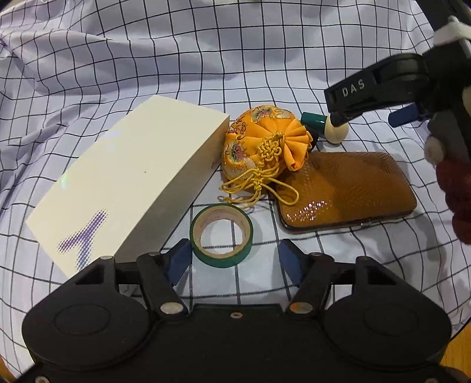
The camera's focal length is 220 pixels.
Operator: Do you know how wide the green tape roll seen at <216, 211> is? I need it in centimeters.
Robot: 4.7 cm
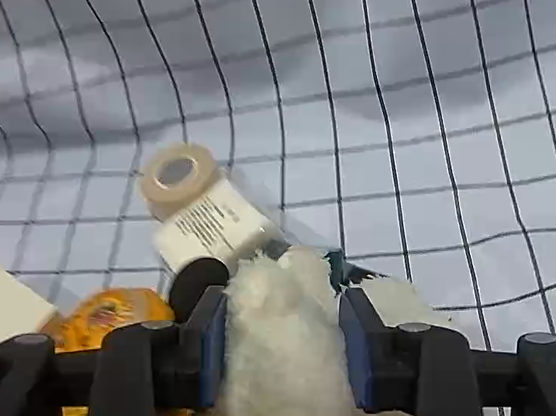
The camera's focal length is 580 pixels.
Operator: Do you know how wide the tan tape roll seen at <177, 177> is? I need it in centimeters.
Robot: 4.7 cm
